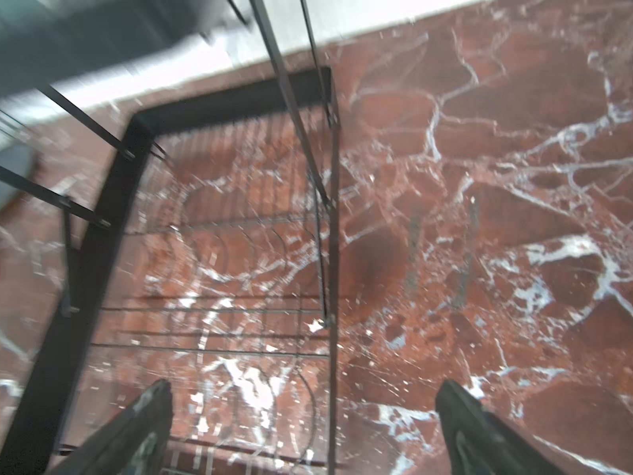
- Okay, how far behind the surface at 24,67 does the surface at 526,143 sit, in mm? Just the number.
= 212
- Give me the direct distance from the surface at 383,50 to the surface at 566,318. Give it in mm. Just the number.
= 359
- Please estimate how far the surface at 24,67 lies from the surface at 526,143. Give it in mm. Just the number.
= 370
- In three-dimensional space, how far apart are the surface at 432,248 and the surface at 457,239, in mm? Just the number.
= 24
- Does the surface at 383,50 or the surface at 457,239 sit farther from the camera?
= surface at 383,50
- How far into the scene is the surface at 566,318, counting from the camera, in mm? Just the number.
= 226
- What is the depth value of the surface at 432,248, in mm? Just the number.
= 269
